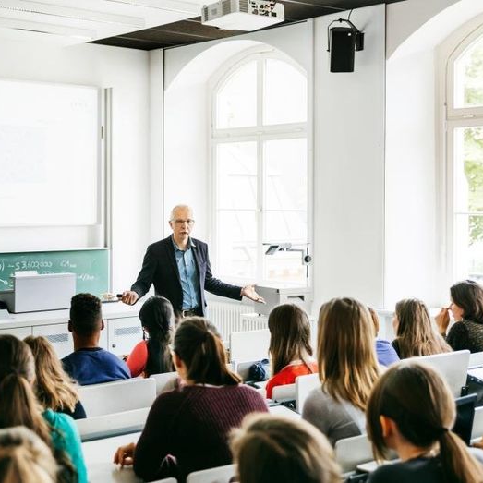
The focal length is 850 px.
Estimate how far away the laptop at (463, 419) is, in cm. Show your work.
Opposite edges: (475, 394), (467, 445)
Actual size ≈ 16.6 cm
Apparent size = √((475 - 467)² + (445 - 394)²) = 52 px
Distance = focal length × actual size / apparent size = 850 × 16.6 / 52 = 271.3 cm
